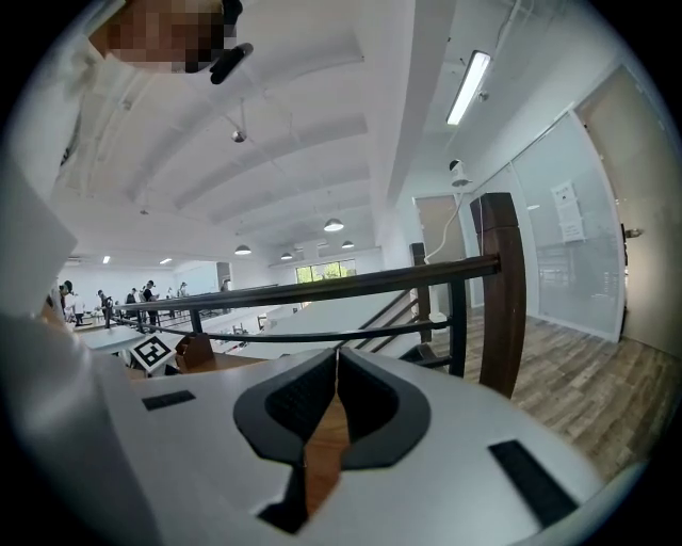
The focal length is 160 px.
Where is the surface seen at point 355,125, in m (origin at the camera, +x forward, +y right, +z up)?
(2.485, 0.305, 2.804)

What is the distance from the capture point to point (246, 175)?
3247mm

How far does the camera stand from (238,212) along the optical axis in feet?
15.19

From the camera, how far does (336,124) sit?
241.9 cm

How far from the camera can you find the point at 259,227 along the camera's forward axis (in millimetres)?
5671

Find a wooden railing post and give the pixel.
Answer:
[501, 299]

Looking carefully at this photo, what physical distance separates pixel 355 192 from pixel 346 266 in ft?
8.52

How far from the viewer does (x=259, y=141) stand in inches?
96.87

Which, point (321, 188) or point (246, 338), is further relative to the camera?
point (321, 188)

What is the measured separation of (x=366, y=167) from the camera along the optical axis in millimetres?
3770

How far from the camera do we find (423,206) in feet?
9.50

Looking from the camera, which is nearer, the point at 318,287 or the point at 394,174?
the point at 318,287

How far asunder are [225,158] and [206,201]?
71.02 inches

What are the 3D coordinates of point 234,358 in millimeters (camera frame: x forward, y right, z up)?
(591, -465, -393)

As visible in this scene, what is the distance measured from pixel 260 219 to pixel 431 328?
609.7 cm

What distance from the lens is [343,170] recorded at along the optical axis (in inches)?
147.80

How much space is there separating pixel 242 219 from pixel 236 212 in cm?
41.8

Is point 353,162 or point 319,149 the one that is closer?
point 319,149
